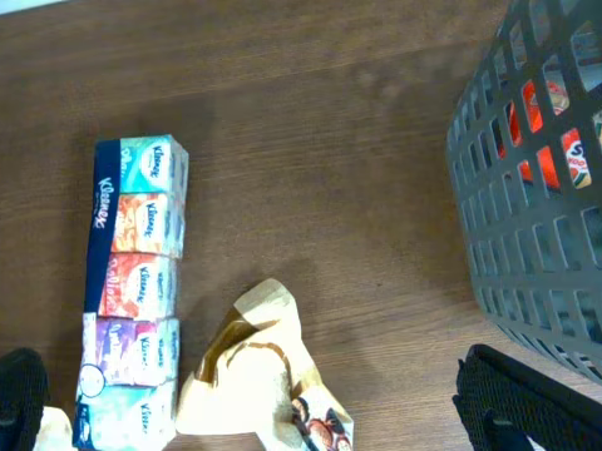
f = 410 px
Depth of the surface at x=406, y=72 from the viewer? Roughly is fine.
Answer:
About 427 mm.
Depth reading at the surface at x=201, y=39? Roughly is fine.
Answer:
About 436 mm.
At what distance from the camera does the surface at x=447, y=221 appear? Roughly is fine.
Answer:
About 400 mm.
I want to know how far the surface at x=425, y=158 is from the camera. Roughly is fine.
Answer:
About 410 mm.
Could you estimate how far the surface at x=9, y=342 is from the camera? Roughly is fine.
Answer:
About 381 mm.
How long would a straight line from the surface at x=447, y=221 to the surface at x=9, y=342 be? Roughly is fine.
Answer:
About 448 mm.
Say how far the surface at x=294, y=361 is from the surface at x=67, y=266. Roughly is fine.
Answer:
About 248 mm.
